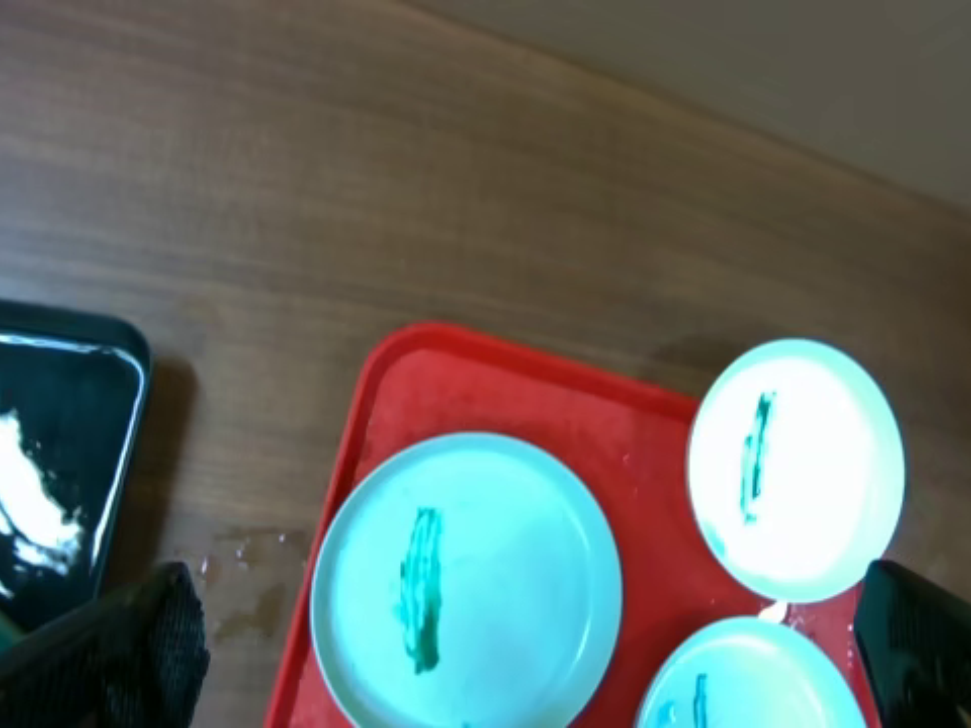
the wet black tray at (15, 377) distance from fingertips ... 0.366 m
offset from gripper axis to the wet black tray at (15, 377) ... left 0.271 m, down 0.083 m
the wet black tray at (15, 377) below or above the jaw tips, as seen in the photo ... above
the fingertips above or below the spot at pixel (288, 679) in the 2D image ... above
